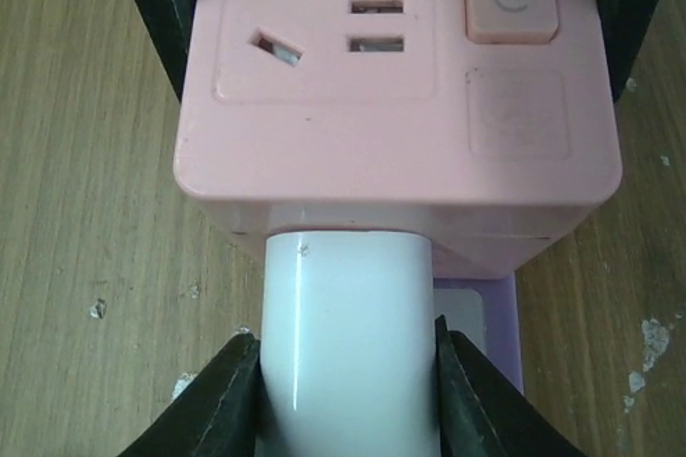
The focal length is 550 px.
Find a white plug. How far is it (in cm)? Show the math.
Pixel: (346, 375)
Opposite edges: (263, 374), (432, 367)
Apparent span = sqrt((432 - 263)**2 + (374 - 367)**2) = 169 px
Real span ~ 2.4 cm
Depth = focal length * real span / apparent span = 550 * 2.4 / 169 = 7.8 cm
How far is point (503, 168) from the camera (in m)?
0.07
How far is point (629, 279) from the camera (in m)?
0.15
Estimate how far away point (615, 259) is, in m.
0.15
